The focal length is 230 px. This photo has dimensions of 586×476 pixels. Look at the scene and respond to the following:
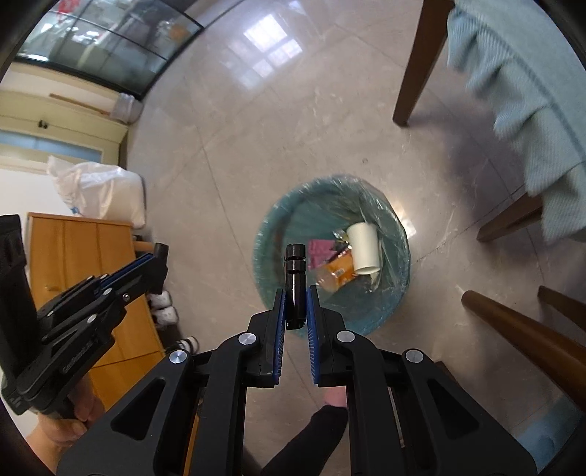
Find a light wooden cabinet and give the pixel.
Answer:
(80, 263)

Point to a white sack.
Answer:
[99,194]

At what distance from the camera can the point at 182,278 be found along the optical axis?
861 mm

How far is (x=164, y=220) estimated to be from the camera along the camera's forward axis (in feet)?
3.095

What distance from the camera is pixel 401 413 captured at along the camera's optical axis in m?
0.050

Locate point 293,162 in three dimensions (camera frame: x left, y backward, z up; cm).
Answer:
(0.7, -63.8, 22.6)

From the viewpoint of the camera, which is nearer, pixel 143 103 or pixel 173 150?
pixel 173 150

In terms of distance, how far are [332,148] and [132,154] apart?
153.8cm

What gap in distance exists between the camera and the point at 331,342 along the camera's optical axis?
7.8cm

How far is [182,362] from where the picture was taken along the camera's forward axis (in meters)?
0.061

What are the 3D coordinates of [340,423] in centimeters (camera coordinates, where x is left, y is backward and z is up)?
(-11.3, -41.8, -46.8)

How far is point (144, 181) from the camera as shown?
1.096 meters

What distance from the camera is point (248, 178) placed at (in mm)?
714

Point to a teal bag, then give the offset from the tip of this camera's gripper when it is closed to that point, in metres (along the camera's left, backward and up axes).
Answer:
(265, 227), offset (0.049, -0.216, 0.055)

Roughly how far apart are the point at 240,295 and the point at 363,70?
841 mm

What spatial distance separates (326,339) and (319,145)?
60.9 cm

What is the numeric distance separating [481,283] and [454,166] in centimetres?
29.5

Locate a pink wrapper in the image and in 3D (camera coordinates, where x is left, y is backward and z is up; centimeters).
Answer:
(317,253), at (-4.8, -50.5, -3.2)

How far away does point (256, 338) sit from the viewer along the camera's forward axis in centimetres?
7.6

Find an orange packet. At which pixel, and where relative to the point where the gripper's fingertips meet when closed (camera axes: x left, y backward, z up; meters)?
[337,272], offset (-0.079, -0.306, -0.030)

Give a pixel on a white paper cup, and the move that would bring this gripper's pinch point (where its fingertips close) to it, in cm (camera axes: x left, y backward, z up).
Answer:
(363, 248), offset (-12.1, -26.9, 1.9)

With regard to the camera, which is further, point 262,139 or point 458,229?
point 262,139

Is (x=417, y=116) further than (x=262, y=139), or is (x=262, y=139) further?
(x=262, y=139)
